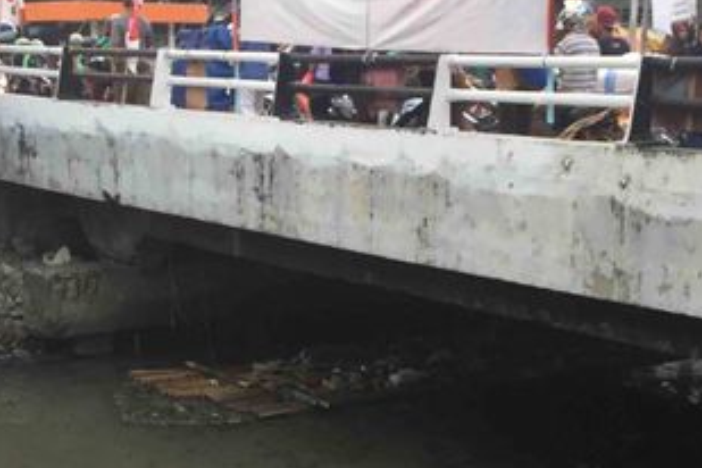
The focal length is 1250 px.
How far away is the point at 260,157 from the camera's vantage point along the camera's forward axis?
881 centimetres

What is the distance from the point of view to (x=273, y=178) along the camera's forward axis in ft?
28.6

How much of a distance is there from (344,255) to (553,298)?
2.06 metres

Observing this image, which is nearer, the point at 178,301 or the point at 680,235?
the point at 680,235

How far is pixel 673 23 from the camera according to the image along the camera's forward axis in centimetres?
696

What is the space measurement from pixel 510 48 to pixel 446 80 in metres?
0.51

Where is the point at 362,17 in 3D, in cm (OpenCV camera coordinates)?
(8, -148, 871)

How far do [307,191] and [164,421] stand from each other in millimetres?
3039

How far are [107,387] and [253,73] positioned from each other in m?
4.09

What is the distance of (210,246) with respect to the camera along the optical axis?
10.4 meters

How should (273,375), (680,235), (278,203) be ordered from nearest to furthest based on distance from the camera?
1. (680,235)
2. (278,203)
3. (273,375)

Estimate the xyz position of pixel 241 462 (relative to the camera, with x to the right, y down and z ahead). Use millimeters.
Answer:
(-833, 1749, 9516)

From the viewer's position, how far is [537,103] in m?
6.79

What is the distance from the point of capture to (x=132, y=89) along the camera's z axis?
1323 cm

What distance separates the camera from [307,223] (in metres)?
8.49

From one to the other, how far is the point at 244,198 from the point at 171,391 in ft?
9.30

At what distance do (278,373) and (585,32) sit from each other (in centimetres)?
442

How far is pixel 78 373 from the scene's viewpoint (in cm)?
1203

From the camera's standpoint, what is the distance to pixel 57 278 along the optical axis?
12.5m

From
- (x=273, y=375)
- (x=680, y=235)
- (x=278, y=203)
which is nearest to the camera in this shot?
(x=680, y=235)

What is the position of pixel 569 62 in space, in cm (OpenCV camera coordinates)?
(117, -91, 673)

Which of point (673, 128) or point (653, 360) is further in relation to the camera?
point (653, 360)
